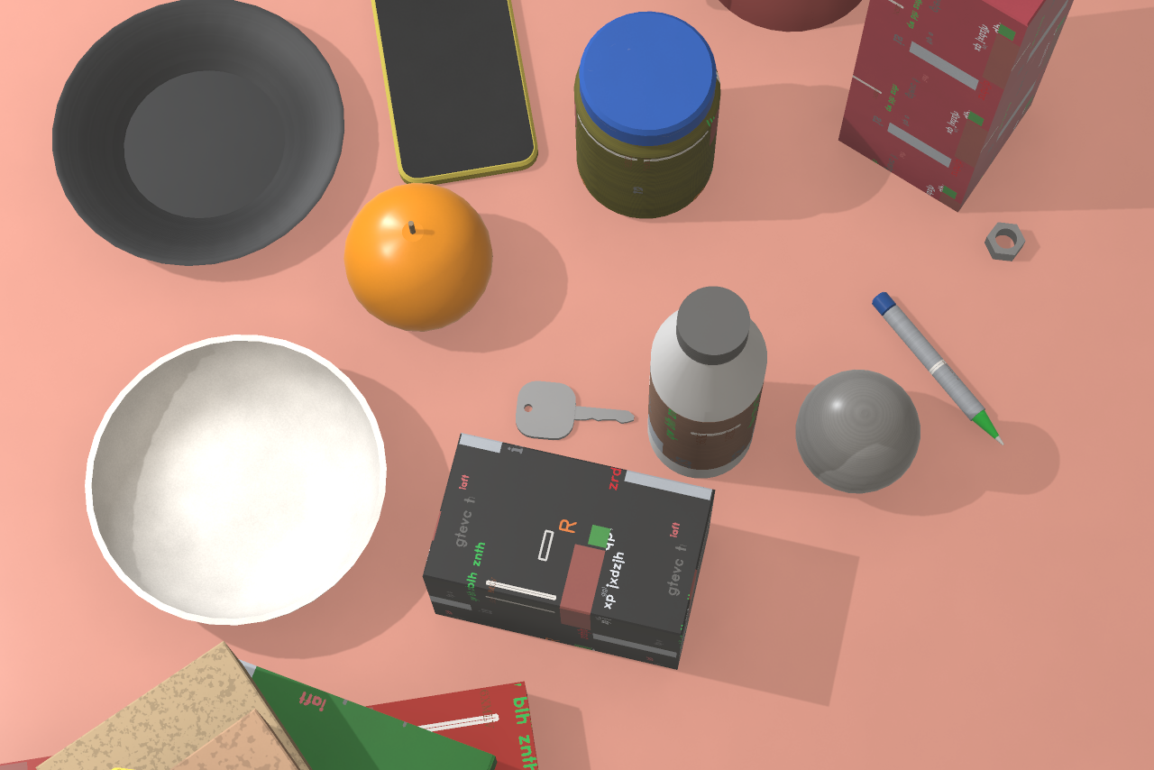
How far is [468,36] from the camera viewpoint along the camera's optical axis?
1.125m

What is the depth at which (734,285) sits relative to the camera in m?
1.090

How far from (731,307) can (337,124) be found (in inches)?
10.39

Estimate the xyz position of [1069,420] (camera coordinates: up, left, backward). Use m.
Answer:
(-0.017, -0.232, -1.066)

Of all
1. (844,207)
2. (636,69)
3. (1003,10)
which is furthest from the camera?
(844,207)

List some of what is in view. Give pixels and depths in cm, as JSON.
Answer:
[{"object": "box", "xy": [568, 550], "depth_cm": 97.3}, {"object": "ball", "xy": [857, 431], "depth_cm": 100.8}]

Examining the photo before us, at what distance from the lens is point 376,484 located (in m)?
1.031

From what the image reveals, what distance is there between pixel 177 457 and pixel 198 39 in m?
0.214

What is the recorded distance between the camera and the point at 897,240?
1.096 meters

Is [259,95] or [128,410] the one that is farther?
[259,95]

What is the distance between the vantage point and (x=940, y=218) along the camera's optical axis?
3.606ft

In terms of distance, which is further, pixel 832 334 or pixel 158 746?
pixel 832 334

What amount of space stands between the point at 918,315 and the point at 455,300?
0.732ft

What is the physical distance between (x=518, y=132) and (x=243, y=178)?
13.6cm

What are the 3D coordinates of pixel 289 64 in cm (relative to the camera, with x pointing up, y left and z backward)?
(15.8, 14.1, -111.5)

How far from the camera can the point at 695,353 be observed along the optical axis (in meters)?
0.926

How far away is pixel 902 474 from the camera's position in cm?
102.9

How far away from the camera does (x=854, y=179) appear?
3.629 feet
